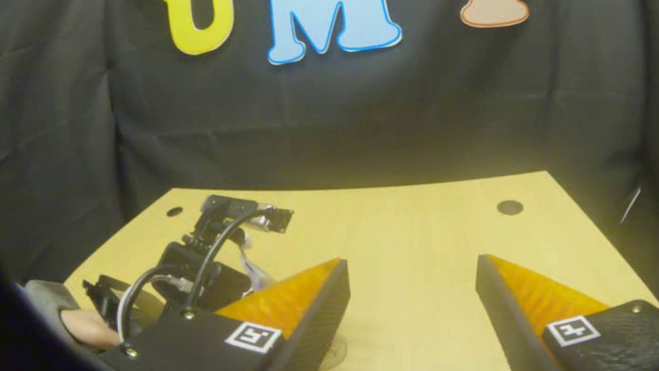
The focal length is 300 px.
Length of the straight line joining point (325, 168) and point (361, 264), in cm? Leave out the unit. 38.9
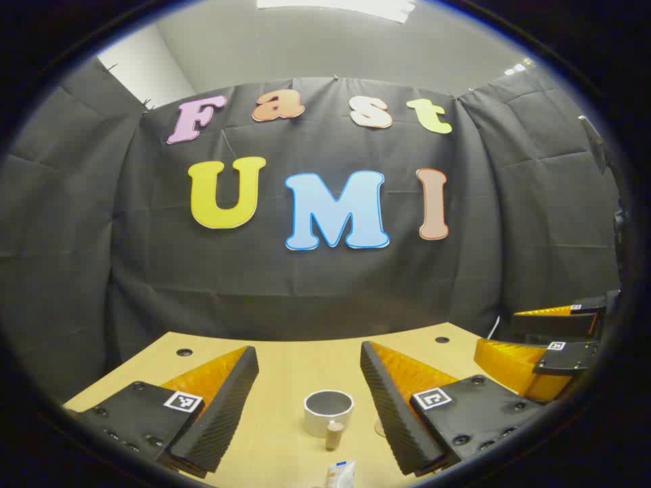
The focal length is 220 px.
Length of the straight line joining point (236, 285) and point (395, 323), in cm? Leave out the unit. 54.8
